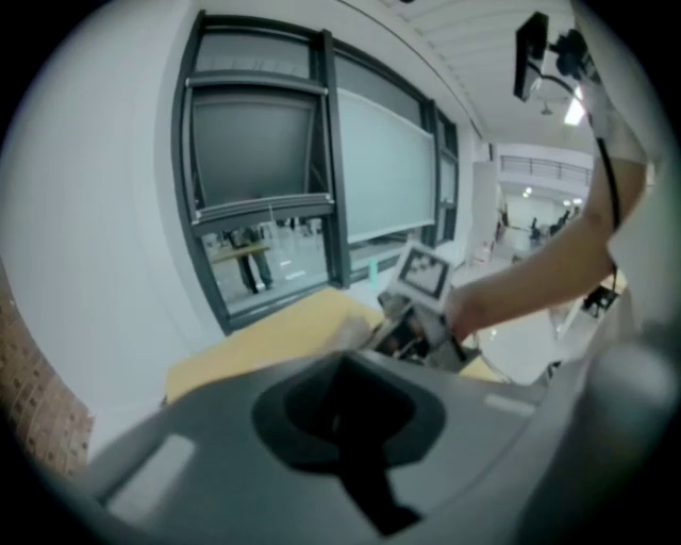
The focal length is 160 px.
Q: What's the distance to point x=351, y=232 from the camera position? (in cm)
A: 121.6
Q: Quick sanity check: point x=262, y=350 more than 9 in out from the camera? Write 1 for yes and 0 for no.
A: 1
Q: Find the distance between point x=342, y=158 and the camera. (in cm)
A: 93.3
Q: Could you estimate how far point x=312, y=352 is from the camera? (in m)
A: 0.357
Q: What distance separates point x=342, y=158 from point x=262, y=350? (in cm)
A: 113.0
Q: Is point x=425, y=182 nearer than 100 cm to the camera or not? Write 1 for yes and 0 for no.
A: 0
